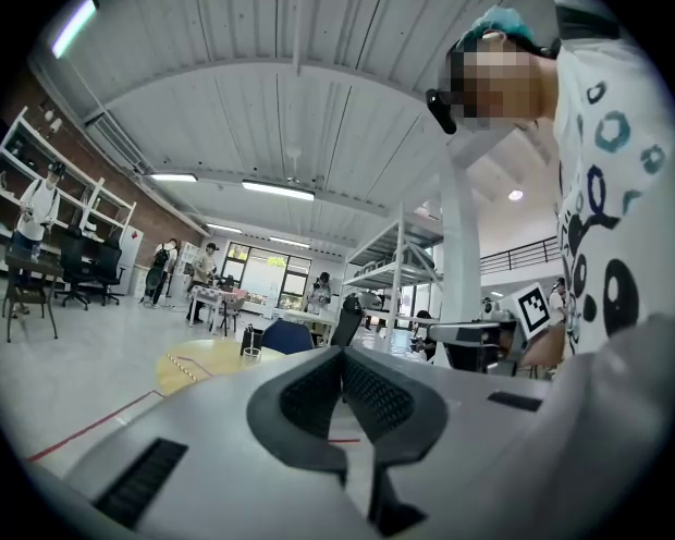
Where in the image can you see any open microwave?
I'd need a view that shows the open microwave, and this one doesn't.
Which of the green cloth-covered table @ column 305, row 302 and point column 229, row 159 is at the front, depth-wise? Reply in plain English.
I don't see a green cloth-covered table.
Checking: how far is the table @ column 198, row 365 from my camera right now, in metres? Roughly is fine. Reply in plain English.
Along the camera's viewing axis, the table @ column 198, row 365 is 0.5 metres out.
